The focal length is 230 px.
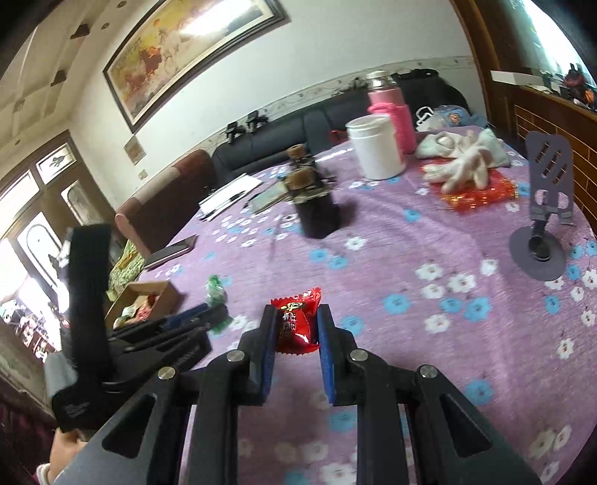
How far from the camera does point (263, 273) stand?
31.4cm

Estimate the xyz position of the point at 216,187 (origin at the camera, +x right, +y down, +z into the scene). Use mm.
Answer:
(-649, -509, 1713)

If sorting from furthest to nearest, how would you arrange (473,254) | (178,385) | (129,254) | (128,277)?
1. (129,254)
2. (128,277)
3. (473,254)
4. (178,385)

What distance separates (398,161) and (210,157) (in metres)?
1.91

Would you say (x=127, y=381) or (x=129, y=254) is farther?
(x=129, y=254)

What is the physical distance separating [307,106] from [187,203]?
3.686ft

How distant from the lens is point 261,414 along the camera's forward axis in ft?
0.54

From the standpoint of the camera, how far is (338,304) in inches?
8.92

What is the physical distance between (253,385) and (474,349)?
0.17 meters

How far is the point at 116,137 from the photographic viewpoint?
183.4cm

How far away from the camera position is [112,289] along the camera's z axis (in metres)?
1.88

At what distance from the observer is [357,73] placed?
1164 mm

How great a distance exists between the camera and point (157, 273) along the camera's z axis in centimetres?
48.1

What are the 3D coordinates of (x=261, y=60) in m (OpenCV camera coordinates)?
(-0.259, -1.380, 1.222)

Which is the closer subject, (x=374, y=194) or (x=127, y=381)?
(x=127, y=381)

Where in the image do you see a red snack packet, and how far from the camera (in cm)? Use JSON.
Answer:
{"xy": [296, 324], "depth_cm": 11.1}

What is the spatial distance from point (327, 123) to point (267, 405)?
4.690ft

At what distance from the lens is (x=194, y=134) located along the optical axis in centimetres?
173.0
